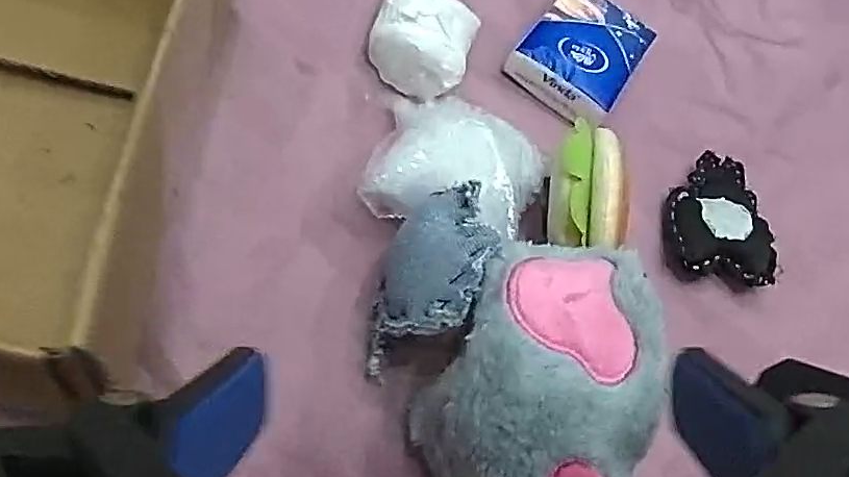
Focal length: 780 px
1. To centre the blue tissue pack in the next shot, should the wrist yaw right or left?
Options: right | left
right
2. Because of the blue tissue pack, which side of the frame is the risky lane, left or right?
Options: left | right
right
